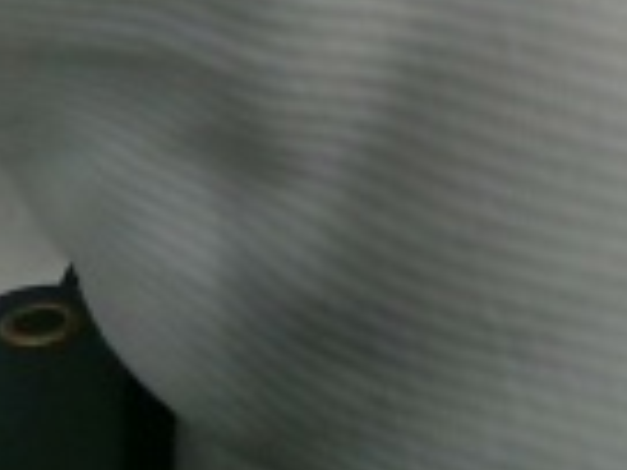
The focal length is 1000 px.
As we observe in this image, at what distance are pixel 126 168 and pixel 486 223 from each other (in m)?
0.024

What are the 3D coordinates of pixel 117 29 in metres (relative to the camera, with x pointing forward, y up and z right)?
(0.058, 0.012, -0.011)

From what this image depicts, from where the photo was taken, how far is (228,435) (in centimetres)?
6.8

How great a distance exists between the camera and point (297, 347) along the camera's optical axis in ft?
0.205

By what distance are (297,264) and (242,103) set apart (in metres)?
0.010

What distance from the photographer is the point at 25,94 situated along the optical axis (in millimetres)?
64

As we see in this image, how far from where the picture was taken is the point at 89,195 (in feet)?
0.220

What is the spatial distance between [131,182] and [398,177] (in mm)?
19

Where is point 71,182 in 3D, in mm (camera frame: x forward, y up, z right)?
(67, 4, -16)

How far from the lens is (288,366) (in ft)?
0.207

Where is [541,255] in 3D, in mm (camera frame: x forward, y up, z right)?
(54, -1, 12)

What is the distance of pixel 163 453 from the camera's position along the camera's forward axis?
7.6cm

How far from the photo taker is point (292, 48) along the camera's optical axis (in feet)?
0.175

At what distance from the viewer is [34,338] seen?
82mm

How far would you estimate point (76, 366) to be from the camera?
0.078m
